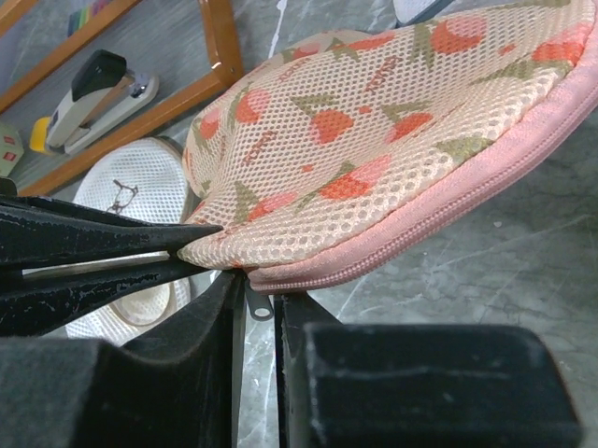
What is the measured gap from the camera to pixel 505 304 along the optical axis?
25.3 cm

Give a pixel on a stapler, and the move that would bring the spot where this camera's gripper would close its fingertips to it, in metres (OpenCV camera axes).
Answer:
(94, 89), offset (-0.188, -0.151, 0.237)

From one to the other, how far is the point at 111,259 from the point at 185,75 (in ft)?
1.064

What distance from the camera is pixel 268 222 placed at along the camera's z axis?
0.397 feet

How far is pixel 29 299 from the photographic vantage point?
104 mm

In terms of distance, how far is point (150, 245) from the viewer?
0.130 meters

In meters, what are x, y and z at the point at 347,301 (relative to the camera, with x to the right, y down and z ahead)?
(0.035, 0.057, 0.300)

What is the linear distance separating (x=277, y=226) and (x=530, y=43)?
3.94 inches

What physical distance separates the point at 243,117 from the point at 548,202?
0.189m

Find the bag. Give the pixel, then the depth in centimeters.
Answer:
[398, 112], 16.1 centimeters

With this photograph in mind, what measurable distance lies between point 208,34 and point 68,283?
12.01 inches

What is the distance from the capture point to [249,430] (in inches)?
12.69

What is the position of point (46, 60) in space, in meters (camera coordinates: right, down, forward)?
(-0.336, -0.218, 0.516)

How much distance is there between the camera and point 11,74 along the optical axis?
1.993ft

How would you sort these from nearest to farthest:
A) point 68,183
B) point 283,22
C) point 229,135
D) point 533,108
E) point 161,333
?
point 161,333
point 533,108
point 229,135
point 283,22
point 68,183

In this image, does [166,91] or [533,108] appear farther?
[166,91]

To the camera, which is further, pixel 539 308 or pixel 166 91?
pixel 166 91

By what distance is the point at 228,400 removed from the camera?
92mm

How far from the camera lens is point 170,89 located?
1.348 ft
